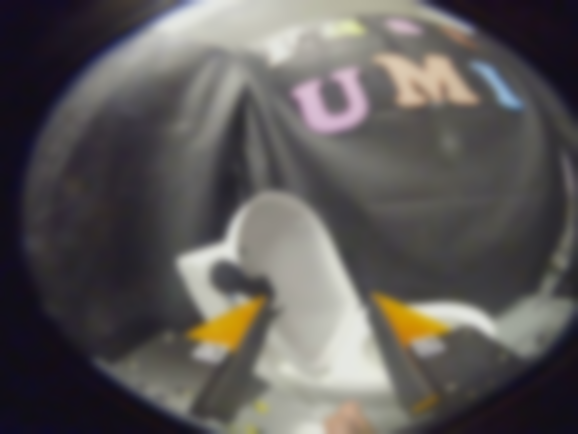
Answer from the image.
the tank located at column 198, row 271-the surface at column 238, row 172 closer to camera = tank located at column 198, row 271
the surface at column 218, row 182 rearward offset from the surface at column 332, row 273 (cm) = 18
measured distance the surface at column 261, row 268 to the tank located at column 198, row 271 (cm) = 11
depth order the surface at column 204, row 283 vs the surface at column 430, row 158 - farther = surface at column 430, row 158
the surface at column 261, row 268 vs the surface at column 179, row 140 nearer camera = surface at column 261, row 268
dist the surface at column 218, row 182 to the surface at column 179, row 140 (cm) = 27
